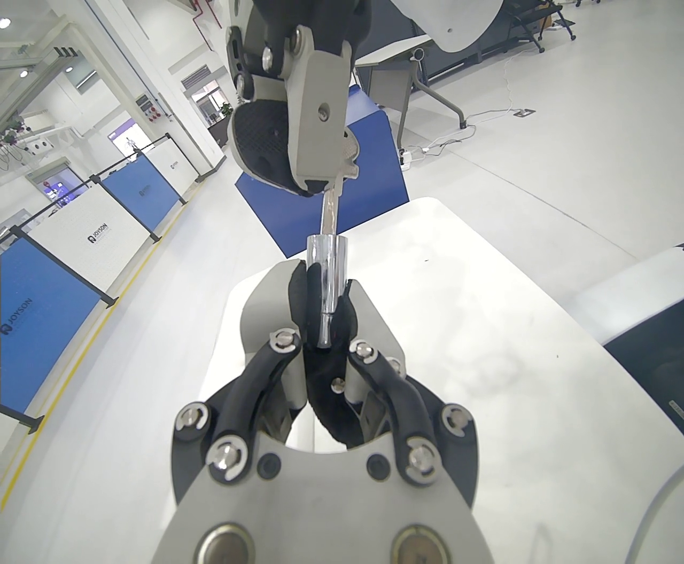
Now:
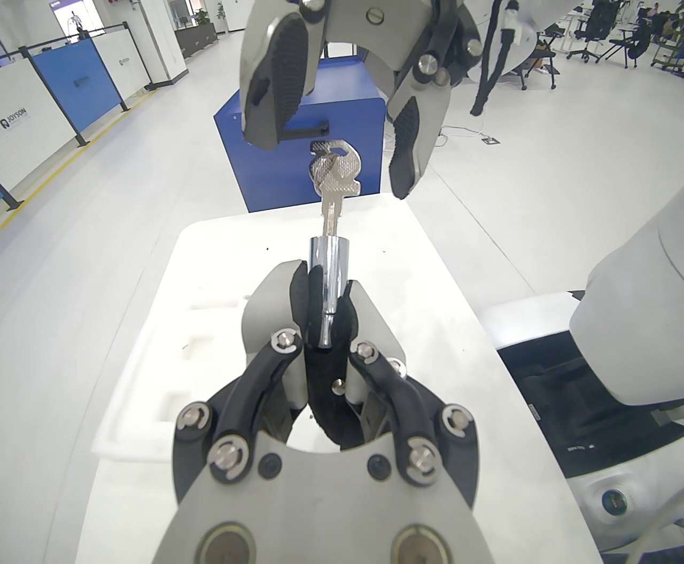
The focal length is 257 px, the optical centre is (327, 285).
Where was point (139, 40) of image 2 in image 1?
[181, 144]
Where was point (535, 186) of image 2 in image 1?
[593, 140]
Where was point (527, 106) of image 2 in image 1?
[551, 66]
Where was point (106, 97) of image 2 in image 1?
[166, 197]
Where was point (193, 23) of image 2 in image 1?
[221, 116]
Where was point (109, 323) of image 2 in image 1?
[195, 388]
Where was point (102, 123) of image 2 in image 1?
[169, 219]
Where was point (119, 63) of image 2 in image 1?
[171, 168]
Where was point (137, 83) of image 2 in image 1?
[188, 179]
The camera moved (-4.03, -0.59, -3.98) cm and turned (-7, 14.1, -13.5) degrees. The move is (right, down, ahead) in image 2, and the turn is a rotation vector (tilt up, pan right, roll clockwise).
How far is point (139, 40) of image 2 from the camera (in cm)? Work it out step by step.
Same point in image 1: (181, 144)
Lens distortion: too large to triangulate
Estimated depth ≈ 402.9 cm
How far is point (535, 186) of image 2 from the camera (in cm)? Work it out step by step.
Same point in image 1: (593, 140)
Lens distortion: too large to triangulate
Estimated depth ≈ 167.8 cm
